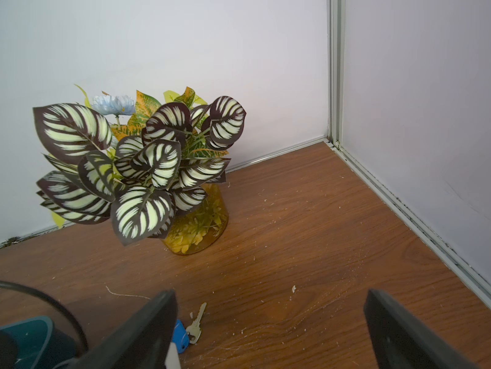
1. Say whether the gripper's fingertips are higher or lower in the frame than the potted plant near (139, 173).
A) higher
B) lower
B)
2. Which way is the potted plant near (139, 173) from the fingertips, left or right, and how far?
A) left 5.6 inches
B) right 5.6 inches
A)
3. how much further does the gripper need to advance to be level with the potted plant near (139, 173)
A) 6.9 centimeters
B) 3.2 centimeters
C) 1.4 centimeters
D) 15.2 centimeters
D)
